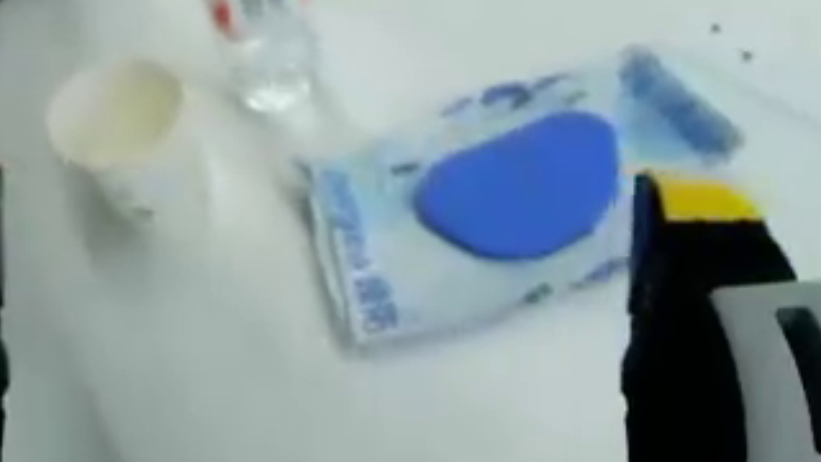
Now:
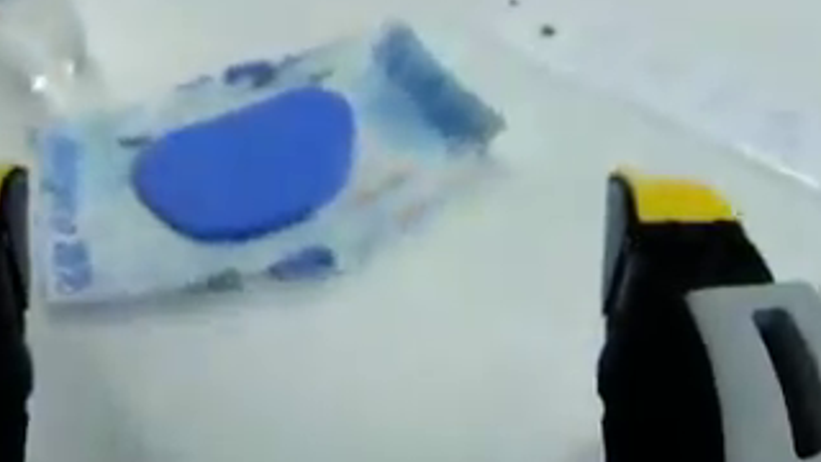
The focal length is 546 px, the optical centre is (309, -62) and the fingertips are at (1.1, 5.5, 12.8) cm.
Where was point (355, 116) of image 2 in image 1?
[617, 137]
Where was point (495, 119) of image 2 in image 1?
[738, 138]
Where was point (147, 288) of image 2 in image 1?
[461, 316]
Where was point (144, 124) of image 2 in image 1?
[414, 150]
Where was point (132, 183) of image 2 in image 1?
[413, 211]
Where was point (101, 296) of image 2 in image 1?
[415, 329]
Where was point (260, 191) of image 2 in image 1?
[545, 212]
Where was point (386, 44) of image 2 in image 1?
[630, 68]
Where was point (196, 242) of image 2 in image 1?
[494, 265]
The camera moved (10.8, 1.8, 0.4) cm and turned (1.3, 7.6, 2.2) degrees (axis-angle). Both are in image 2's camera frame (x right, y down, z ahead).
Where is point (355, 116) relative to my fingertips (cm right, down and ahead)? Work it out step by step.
Same point in image 1: (617, 137)
Lens distortion: too large to triangulate
Depth: about 25.0 cm
Right of the camera: about 2.2 cm
Down from the camera: about 8.5 cm
From the fingertips = (right, down, depth) - fingertips = (2.2, 8.5, 25.0) - (1.1, 5.5, 12.8) = (1.1, 3.0, 12.2) cm
Between the fingers? no
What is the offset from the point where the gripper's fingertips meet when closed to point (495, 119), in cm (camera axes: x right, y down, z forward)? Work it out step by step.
Same point in image 1: (738, 138)
Lens distortion: too large to triangulate
Depth: about 21.3 cm
Right of the camera: about 7.9 cm
Down from the camera: about 7.7 cm
From the fingertips = (right, down, depth) - fingertips = (7.9, 7.7, 21.3) - (1.1, 5.5, 12.8) = (6.8, 2.2, 8.5) cm
Between the fingers? no
